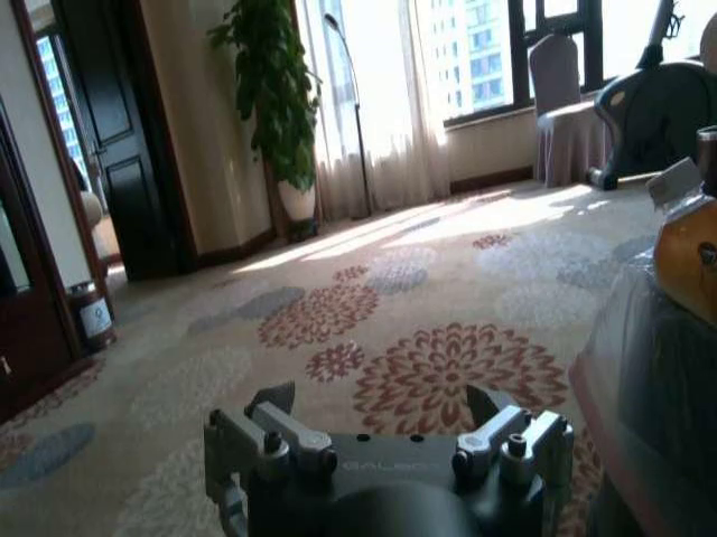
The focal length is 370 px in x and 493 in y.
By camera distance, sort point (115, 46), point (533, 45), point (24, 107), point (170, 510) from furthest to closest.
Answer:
point (533, 45), point (115, 46), point (24, 107), point (170, 510)

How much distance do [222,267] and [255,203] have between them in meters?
0.628

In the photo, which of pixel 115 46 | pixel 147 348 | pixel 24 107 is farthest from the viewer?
pixel 115 46

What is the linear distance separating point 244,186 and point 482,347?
2636mm

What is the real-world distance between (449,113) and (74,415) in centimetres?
329.2

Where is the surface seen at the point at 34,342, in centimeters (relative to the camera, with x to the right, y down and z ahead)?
(-139.9, 23.3, 153.5)

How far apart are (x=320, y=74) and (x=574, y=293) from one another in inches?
116.16

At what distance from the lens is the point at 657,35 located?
2324 mm

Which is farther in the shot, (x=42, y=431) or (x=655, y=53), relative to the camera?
(x=655, y=53)

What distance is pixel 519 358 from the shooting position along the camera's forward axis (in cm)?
104.7

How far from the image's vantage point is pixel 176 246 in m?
3.084

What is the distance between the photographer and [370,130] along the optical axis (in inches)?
138.84

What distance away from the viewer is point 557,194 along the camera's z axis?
2.612 m

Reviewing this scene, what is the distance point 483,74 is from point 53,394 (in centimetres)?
358.3

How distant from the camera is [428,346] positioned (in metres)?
1.211

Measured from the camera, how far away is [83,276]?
219.0cm

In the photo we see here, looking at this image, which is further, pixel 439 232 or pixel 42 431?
pixel 439 232

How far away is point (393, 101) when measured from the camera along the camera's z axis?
3425mm

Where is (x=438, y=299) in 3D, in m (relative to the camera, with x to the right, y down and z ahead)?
(0.314, 0.090, 1.519)

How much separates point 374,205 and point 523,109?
1510mm

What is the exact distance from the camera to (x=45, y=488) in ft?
3.321

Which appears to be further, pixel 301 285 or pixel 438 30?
pixel 438 30

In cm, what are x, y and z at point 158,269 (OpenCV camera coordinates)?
(-178.8, -0.7, 316.2)
